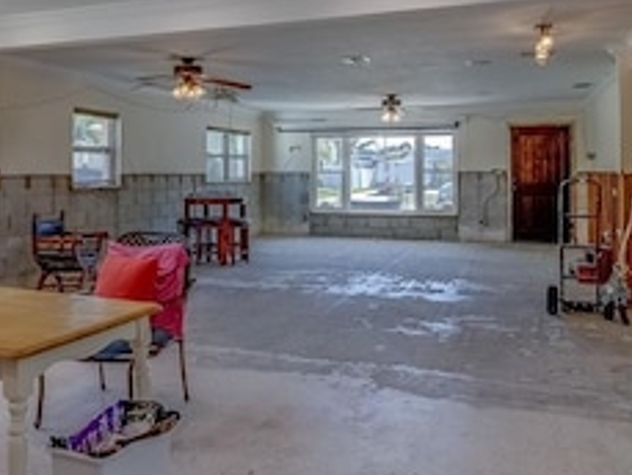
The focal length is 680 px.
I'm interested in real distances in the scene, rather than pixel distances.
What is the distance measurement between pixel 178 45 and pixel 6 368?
4146 mm

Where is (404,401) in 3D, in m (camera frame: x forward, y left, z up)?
(3.92, -0.46, -0.86)

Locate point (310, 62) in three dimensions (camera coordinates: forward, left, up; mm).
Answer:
(6993, 85, 1891)

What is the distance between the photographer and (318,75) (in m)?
7.99

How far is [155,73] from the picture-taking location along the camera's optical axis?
7.54 m

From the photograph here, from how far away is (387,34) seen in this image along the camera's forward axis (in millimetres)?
5545

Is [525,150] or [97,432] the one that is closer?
[97,432]

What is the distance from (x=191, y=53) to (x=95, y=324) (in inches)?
173

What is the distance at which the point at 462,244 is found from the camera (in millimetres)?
11794

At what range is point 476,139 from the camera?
12092 mm

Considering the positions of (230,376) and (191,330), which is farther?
(191,330)

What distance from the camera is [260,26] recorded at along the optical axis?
14.9 feet

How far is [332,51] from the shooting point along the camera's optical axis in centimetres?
632

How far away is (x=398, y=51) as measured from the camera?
641 centimetres

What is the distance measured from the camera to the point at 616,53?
20.5 feet

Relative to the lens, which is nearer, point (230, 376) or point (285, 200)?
point (230, 376)

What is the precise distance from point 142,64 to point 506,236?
24.3 feet

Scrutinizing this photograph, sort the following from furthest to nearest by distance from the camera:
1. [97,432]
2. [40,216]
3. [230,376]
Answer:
[40,216] > [230,376] > [97,432]

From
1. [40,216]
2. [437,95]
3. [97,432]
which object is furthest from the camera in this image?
[437,95]

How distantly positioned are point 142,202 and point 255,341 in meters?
4.38

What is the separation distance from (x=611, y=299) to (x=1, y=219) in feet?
18.3

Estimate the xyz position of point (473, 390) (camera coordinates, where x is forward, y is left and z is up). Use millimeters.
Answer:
(4142, -879, -841)

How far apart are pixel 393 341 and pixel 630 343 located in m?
1.69
